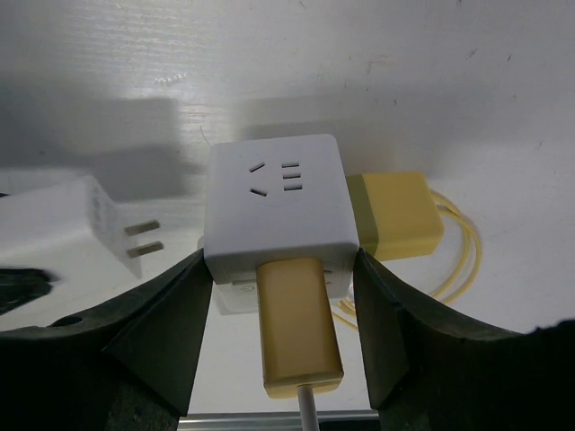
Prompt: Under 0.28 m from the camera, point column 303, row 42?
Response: yes

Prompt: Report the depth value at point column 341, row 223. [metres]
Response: 0.135 m

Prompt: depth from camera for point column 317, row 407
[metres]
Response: 0.358 m

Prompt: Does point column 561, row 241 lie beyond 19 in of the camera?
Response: no

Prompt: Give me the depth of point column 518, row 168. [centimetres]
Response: 21.3 cm

